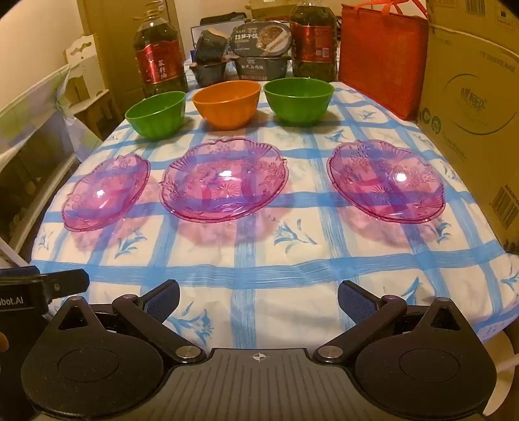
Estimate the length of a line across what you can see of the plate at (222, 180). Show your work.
Real span: about 17.6 cm
Edges: (160, 194), (285, 165)
Span in the image = sqrt((285 - 160)^2 + (194 - 165)^2) = 128 px
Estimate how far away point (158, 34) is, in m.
0.522
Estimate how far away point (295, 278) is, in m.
0.256
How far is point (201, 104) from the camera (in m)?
0.422
